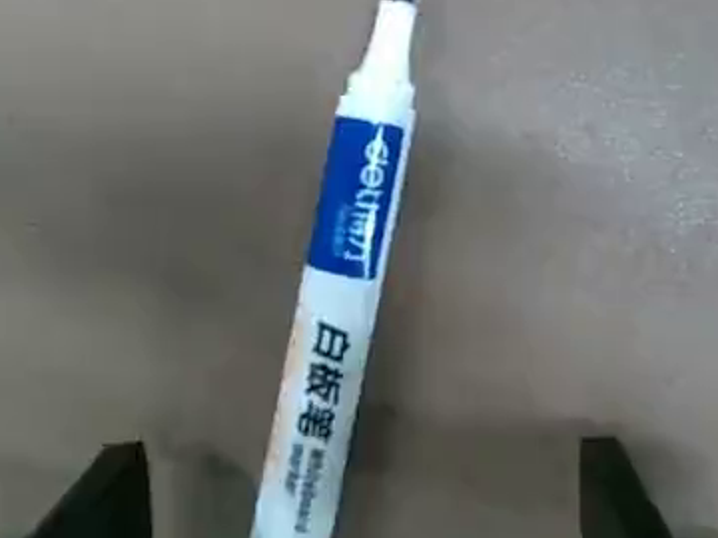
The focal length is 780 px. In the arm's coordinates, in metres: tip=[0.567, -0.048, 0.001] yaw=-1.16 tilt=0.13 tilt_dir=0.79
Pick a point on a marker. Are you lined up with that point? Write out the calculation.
Marker: at (298, 505)
Spot straight below the gripper: (371, 449)
Gap right in the picture ≈ -0.012 m
Gap up in the picture ≈ -0.005 m
Picture right, in the arm's axes = (cos(yaw), sin(yaw)) = (cos(-1.16), sin(-1.16)) = (0.399, -0.917)
Picture up, in the arm's axes = (-sin(yaw), cos(yaw)) = (0.917, 0.399)
Move = gap right × picture right + gap up × picture up = -0.012 × (0.399, -0.917) + (-0.005) × (0.917, 0.399) = (-0.009, 0.009) m
Target = tip + move = (0.567, -0.048) + (-0.009, 0.009) = (0.558, -0.039) m
Distance to move = √((-0.009)² + 0.009²) = 0.013 m
Lined up (within 0.02 m)? 0.013 < 0.02, so yes
